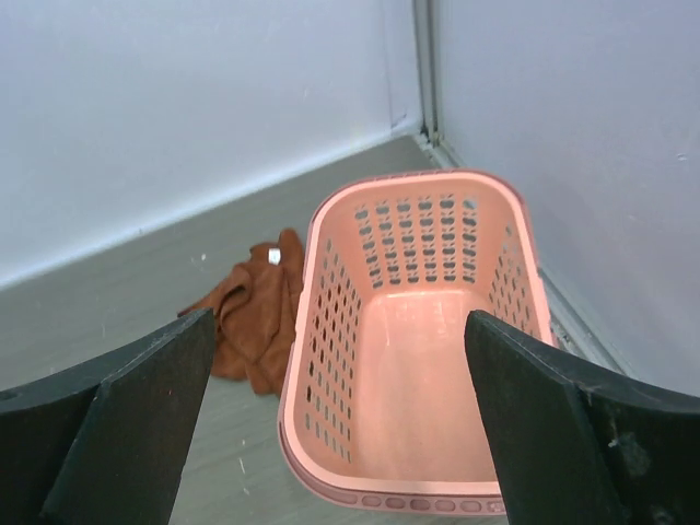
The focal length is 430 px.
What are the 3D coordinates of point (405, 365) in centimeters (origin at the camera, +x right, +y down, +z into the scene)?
(6.9, 11.1, 48.7)

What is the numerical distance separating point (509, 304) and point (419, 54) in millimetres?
453

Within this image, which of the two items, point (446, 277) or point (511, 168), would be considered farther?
point (511, 168)

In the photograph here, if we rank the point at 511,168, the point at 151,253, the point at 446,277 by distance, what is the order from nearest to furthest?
the point at 446,277 < the point at 511,168 < the point at 151,253

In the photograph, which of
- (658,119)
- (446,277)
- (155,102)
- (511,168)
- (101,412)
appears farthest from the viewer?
(155,102)

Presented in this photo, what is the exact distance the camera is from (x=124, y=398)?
90 mm

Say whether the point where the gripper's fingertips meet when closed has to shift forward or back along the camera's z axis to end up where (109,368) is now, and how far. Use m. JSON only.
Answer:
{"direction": "back", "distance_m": 0.056}

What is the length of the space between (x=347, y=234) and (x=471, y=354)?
0.32 m

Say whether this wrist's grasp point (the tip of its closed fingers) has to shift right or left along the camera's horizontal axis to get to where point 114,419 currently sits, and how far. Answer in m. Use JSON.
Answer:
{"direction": "left", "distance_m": 0.044}

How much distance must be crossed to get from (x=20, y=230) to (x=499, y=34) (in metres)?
0.76

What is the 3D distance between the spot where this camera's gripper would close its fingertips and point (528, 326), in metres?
0.24

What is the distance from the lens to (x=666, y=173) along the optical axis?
1.086 ft

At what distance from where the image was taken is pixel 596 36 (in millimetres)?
346

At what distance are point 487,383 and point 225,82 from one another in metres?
0.62

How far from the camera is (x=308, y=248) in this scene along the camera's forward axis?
1.325 feet

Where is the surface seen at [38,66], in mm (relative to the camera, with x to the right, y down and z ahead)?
(-391, -258, 544)

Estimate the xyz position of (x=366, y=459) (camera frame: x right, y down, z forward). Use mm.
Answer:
(23, 196, 435)

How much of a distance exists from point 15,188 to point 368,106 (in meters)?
0.56

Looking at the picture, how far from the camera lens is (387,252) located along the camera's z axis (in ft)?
1.61

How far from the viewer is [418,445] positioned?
0.43 meters

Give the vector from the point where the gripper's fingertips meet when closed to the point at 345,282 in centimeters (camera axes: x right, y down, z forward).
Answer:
(0.3, -0.1, 32.1)

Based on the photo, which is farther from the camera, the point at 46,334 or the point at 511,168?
the point at 46,334

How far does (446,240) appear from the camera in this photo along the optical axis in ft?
1.54

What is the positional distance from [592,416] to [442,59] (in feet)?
2.16

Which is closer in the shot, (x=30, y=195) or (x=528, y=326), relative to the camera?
(x=528, y=326)

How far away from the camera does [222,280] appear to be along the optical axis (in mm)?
621

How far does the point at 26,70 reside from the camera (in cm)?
54.3
